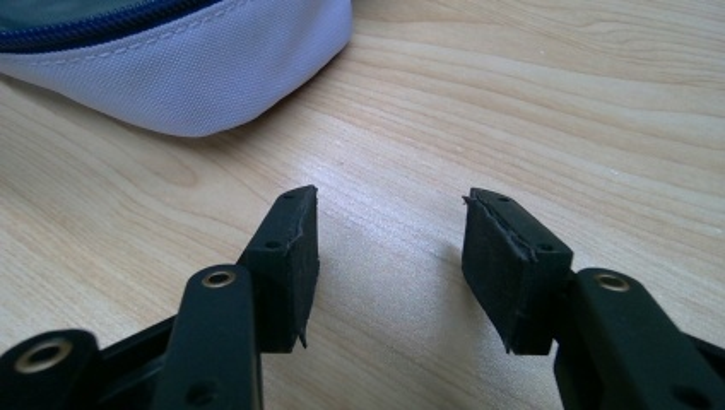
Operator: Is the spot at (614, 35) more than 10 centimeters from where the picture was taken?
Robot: yes
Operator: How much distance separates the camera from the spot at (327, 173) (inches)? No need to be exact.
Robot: about 5 inches
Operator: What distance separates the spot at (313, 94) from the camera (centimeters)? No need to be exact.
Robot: about 15 centimeters
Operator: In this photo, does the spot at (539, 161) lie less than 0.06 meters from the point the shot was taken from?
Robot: no
